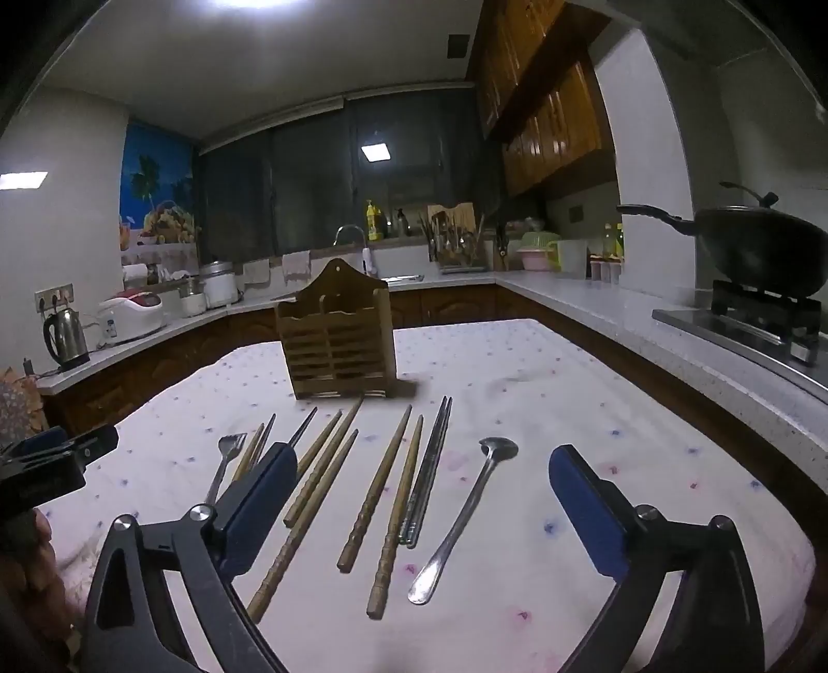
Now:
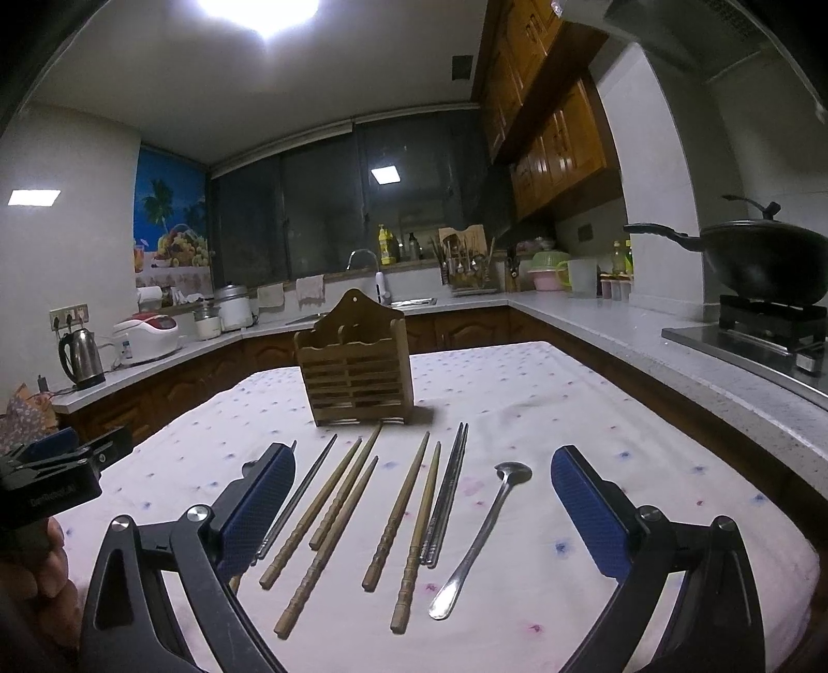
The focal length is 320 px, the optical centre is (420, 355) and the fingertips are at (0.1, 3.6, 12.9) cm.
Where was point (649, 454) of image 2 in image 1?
[641, 433]
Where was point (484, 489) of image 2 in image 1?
[468, 464]
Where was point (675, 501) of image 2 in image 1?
[669, 482]
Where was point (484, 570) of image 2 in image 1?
[467, 551]
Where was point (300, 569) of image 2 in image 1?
[274, 548]
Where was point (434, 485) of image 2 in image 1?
[415, 459]
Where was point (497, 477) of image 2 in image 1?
[481, 452]
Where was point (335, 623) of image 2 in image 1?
[309, 605]
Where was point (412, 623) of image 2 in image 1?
[389, 608]
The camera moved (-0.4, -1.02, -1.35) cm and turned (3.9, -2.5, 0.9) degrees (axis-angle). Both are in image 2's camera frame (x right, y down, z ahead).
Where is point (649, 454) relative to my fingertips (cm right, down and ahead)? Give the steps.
Match in image 1: (641, 433)
Lens distortion: too large to triangulate
Depth by eye ~ 24.5 cm
Right of the camera ~ 22.8 cm
Down from the camera ~ 9.9 cm
From the fingertips = (right, down, depth) - fingertips = (22.8, 9.9, 24.5) - (0.1, 3.6, 12.9) = (22.7, 6.3, 11.6) cm
Between the fingers? no
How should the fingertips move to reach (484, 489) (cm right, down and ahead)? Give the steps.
Match in image 1: (468, 464)
Lens distortion: small
Corrected for the turn = (468, 464) rotated by (-3.9, 2.5, -0.9) degrees = (486, 489)
Parallax in x = 486 - 484 = 2 px, too small to triangulate
Depth by eye ~ 26.2 cm
Right of the camera ~ 5.7 cm
Down from the camera ~ 12.0 cm
From the fingertips = (right, down, depth) - fingertips = (5.7, 12.0, 26.2) - (0.1, 3.6, 12.9) = (5.6, 8.4, 13.3) cm
Between the fingers? no
